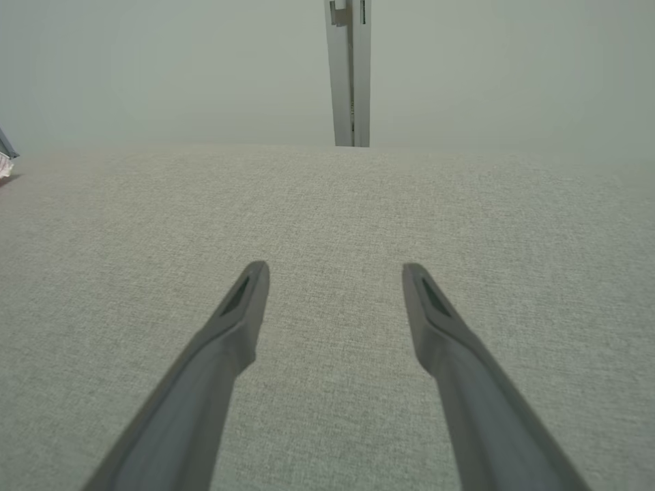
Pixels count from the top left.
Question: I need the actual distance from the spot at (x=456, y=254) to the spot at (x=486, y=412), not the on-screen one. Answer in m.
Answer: 0.18m

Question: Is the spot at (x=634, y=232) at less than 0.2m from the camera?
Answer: no

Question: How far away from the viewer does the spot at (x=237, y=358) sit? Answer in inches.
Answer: 3in

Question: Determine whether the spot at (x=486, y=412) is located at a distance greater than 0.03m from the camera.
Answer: yes

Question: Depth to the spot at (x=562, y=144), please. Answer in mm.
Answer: 626mm

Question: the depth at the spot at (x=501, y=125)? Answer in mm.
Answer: 631mm

